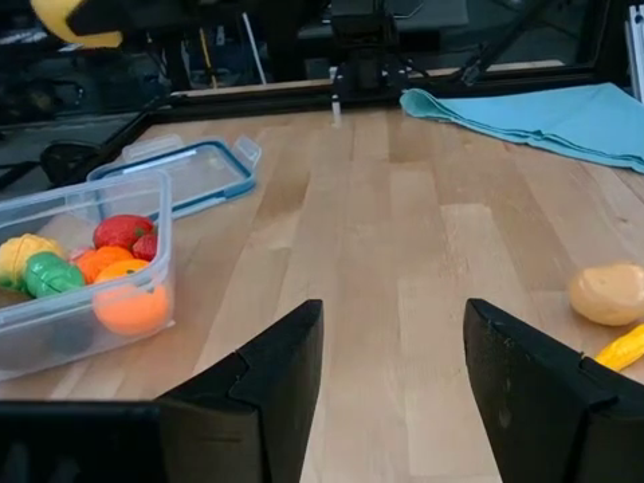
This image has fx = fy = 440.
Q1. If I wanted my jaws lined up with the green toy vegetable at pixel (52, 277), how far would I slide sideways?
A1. About 22.4 cm left.

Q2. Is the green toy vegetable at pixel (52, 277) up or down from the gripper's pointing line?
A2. It's down in the gripper's frame.

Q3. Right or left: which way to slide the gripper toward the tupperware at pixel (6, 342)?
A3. Looks like left.

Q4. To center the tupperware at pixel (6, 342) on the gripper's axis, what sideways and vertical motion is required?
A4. It's 22.8 cm left and 9.1 cm down.

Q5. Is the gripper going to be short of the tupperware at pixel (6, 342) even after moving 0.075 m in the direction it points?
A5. yes

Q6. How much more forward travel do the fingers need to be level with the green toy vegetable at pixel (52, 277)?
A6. Something like 18.0 cm.

